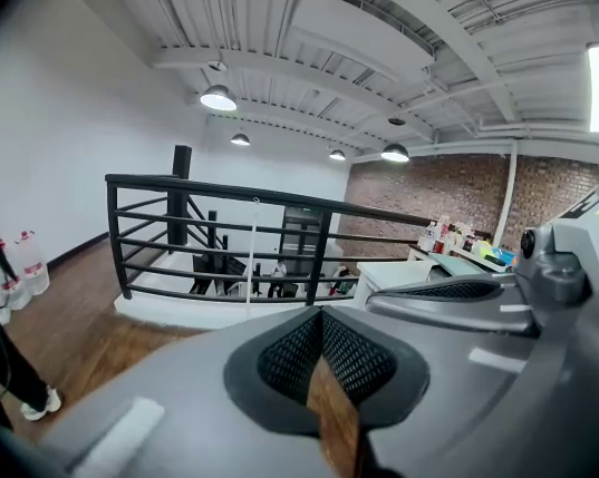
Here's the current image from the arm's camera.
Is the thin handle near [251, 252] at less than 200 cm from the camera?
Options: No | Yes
Yes

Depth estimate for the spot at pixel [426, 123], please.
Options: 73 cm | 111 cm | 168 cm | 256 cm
256 cm

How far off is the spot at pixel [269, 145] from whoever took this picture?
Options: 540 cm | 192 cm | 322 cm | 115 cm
540 cm

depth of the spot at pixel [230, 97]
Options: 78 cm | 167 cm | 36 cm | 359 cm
167 cm

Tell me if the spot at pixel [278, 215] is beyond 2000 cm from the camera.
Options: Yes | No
No

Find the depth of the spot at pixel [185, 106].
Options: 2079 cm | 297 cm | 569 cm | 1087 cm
297 cm

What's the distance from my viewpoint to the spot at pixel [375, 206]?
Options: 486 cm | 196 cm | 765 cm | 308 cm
486 cm

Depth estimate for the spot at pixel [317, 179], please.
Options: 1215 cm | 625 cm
625 cm

